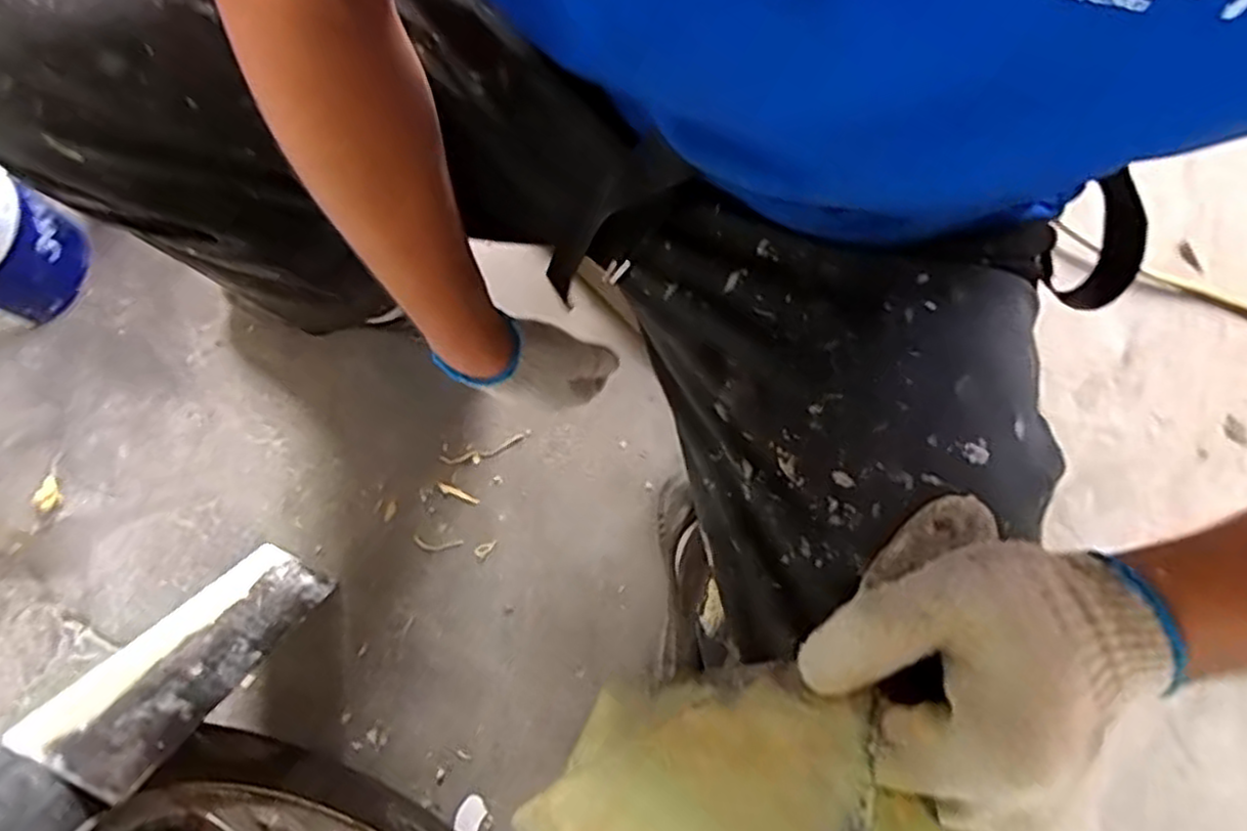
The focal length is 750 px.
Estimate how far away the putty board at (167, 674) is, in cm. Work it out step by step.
Edge pixels: (53, 773), (320, 574)
True size: about 27.4 cm
Size in the image = sqrt((320 - 53)^2 + (773 - 574)^2) = 333 px
Depth = focal length * true size / size in the image = 750 * 27.4 / 333 = 61.7 cm
